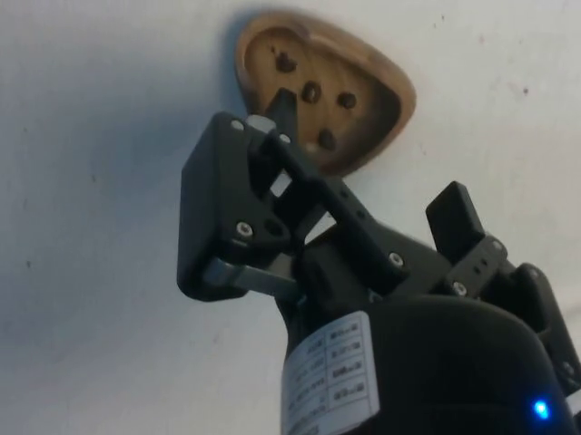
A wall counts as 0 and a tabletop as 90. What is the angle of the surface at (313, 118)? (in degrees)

87

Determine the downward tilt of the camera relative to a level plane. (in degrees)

49

